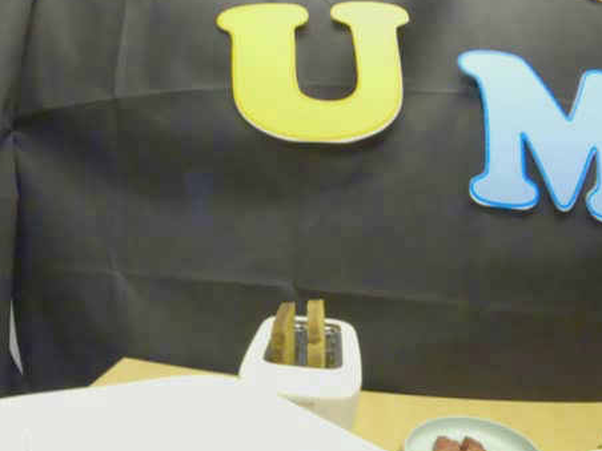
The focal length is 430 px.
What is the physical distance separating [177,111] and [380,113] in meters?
0.348

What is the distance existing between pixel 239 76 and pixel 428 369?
25.84 inches

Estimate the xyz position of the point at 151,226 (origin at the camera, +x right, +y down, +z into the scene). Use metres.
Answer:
(-0.274, -0.001, 0.752)

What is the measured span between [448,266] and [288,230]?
0.906 feet

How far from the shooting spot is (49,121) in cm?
76.5

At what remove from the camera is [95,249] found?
2.549 feet

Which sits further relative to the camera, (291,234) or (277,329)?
(291,234)

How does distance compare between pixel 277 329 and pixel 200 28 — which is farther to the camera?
pixel 200 28

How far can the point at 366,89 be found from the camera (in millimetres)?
667

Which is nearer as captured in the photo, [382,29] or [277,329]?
[277,329]

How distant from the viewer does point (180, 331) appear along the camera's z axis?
0.765 m

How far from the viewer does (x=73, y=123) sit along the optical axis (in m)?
0.756

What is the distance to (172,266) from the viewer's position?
2.474 feet

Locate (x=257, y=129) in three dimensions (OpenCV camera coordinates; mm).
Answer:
(-65, -184, 702)

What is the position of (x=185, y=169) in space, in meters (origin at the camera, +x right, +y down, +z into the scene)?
(-0.197, -0.116, 0.729)

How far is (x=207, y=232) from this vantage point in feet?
2.417

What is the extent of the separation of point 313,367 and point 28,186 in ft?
2.451

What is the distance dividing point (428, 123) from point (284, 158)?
0.249 m

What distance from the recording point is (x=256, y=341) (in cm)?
47.1

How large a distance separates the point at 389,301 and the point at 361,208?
17.9cm

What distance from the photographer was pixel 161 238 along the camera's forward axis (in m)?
0.752
